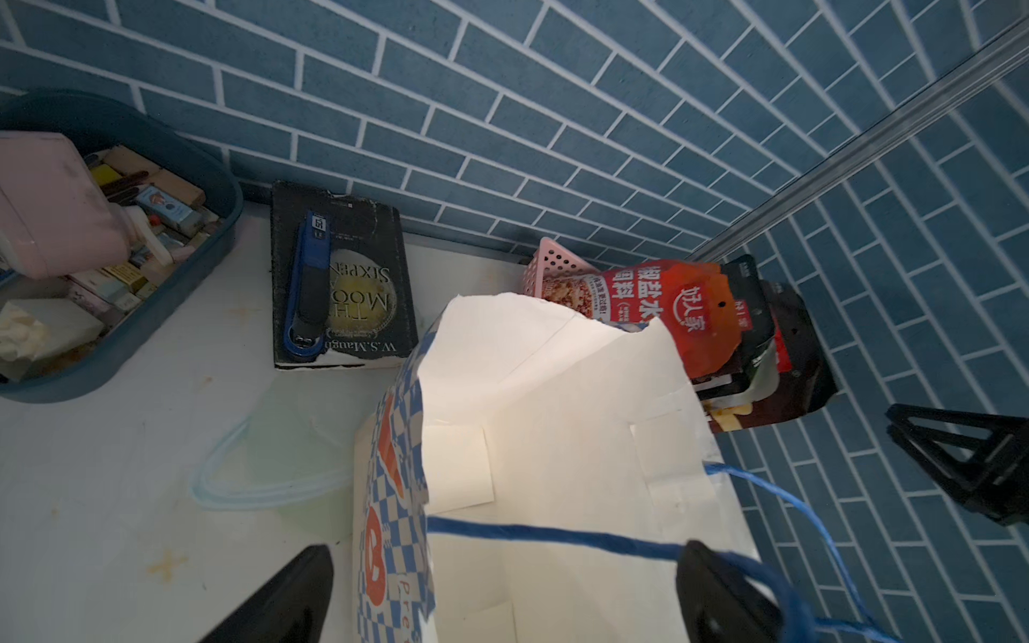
Q: Which would the camera see as farther away: the black book or the pink perforated basket?
A: the pink perforated basket
Q: What would the black book measure tip to tip? In cm, please.
A: ~20.8 centimeters
Q: Distance of the red-and-brown packet at (677, 291) from the lens? In cm, please.
A: ~47.8 centimeters
Q: i need the depth for the bag at (541, 420)
In cm, please.
A: ~35.5 centimeters
